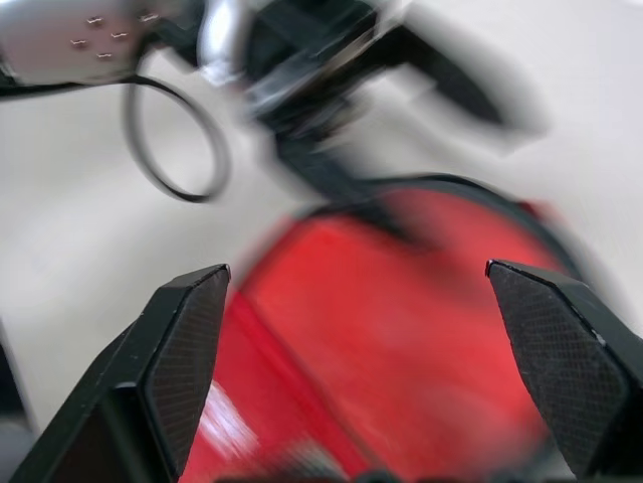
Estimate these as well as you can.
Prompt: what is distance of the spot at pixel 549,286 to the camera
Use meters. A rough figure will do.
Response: ~0.08m

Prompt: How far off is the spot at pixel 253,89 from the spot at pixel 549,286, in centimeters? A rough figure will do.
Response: ~13cm

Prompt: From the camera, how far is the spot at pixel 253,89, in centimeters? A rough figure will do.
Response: ~16cm

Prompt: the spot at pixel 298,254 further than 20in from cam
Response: nope

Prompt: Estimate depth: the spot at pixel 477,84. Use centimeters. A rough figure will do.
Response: ~17cm

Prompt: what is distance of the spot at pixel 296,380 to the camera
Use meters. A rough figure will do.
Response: ~0.20m

